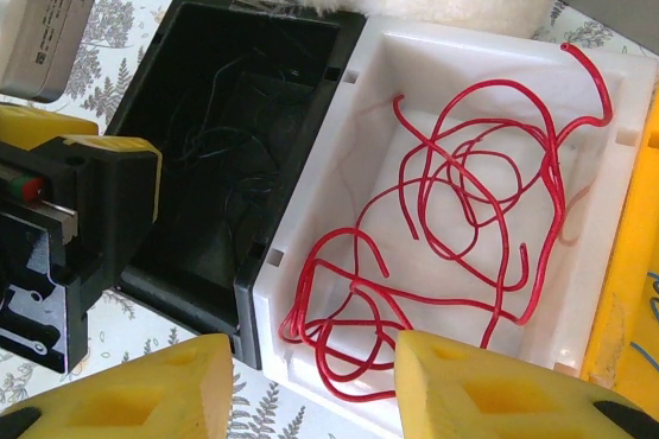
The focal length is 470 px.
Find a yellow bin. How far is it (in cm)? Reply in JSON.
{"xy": [645, 255], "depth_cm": 15.4}
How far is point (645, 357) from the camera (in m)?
0.20
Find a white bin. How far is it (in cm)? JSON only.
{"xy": [426, 62], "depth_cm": 22.2}
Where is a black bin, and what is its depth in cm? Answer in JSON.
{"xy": [236, 80], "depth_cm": 32.8}
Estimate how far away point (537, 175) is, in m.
0.23
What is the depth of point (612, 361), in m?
0.15
